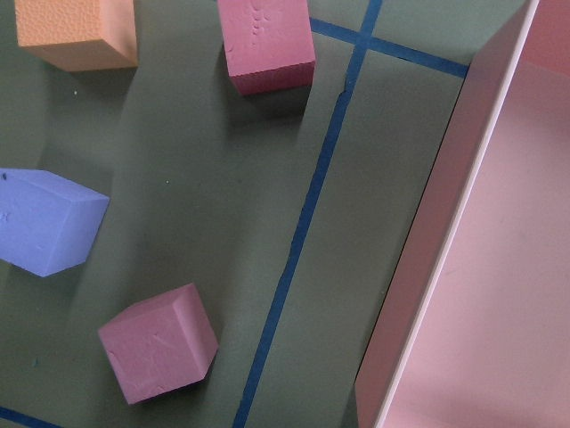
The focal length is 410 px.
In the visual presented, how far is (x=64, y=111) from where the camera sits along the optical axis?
340mm

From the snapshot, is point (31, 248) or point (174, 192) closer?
point (31, 248)

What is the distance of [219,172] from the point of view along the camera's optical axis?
1.112 feet

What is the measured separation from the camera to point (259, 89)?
0.320 metres

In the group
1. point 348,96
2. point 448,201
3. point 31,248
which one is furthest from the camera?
point 348,96

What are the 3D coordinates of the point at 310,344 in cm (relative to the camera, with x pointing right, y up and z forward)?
(2.0, -11.0, 34.5)

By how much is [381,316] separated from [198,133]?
20.9 cm

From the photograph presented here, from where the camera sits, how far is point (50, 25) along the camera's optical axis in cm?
27.8

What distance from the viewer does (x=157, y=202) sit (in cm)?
34.2

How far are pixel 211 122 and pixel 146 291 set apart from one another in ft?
0.496

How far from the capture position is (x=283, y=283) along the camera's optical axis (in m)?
0.343

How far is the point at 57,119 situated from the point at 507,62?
0.333 metres

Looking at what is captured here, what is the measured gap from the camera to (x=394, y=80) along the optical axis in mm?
330

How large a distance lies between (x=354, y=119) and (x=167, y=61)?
0.159 meters

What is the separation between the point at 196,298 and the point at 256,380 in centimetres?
8.7

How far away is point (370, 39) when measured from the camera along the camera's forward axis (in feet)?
1.078

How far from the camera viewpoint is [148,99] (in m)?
0.337

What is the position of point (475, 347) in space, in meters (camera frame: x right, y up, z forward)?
(0.156, -0.111, 0.339)

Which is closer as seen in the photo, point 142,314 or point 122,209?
point 142,314

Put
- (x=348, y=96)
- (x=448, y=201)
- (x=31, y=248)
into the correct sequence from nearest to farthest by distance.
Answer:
(x=448, y=201) < (x=31, y=248) < (x=348, y=96)

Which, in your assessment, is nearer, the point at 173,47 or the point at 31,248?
the point at 31,248

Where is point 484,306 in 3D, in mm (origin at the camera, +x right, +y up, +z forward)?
(163, -77, 337)

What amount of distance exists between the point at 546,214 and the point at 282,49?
0.245 meters
